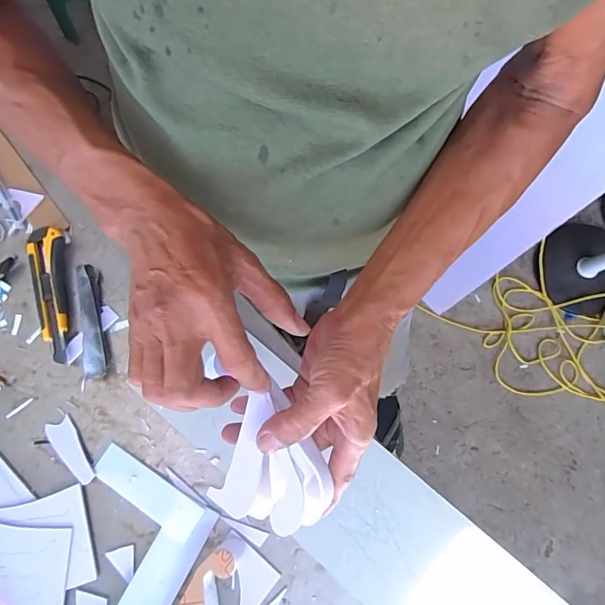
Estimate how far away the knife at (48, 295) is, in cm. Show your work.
Edges: (48, 226), (55, 362)
Real span across the view ~ 16.4 cm
Span in the image = sqrt((55 - 48)**2 + (362 - 226)**2) = 136 px
Focal length ~ 430 px
Distance = focal length * real span / span in the image = 430 * 16.4 / 136 = 51.9 cm
